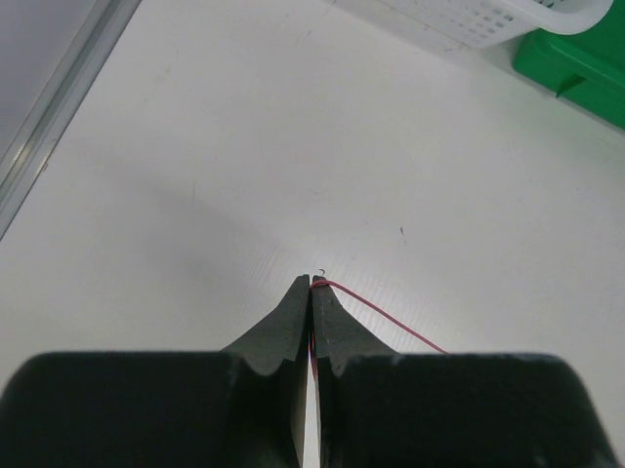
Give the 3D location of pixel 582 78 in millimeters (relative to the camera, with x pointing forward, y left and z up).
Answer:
(326, -231, 139)

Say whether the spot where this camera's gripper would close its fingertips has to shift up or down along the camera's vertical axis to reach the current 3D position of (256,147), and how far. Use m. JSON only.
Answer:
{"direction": "up", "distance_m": 0.097}

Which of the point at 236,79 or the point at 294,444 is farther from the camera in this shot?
the point at 236,79

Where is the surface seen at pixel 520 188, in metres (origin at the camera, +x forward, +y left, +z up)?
(0.359, -0.195, 0.049)

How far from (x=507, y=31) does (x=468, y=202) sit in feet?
0.464

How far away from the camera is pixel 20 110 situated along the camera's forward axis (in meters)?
0.313

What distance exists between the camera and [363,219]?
1.115 feet

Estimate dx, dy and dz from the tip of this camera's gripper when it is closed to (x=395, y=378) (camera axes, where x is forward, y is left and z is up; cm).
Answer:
(-11.8, -0.8, 0.6)

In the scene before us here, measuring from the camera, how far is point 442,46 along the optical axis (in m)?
0.358

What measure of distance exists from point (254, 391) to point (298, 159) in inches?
12.13

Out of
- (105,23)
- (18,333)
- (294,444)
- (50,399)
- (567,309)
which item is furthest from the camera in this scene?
(567,309)

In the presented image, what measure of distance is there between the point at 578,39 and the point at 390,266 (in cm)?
29.1

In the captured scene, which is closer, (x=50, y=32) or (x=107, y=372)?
(x=107, y=372)

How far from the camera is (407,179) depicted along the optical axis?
1.138 ft

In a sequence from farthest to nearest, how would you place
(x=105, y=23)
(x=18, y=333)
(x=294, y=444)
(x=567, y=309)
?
(x=567, y=309)
(x=105, y=23)
(x=18, y=333)
(x=294, y=444)

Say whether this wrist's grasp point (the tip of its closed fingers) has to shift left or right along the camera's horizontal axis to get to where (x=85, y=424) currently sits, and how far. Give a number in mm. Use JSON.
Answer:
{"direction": "left", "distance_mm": 16}

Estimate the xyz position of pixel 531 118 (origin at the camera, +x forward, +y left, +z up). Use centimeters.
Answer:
(36.5, -20.9, 11.7)

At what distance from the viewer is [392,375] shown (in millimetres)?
31

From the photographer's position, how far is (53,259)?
0.309 meters

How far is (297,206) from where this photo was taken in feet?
1.095

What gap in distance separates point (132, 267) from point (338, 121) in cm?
21.7

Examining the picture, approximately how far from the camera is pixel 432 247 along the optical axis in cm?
34.6

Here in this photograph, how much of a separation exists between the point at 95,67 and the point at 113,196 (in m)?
0.113

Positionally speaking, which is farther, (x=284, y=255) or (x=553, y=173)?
(x=553, y=173)

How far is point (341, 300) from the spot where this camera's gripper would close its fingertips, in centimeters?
18.9

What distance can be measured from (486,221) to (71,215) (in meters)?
0.362

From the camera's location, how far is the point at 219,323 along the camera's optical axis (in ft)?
1.053
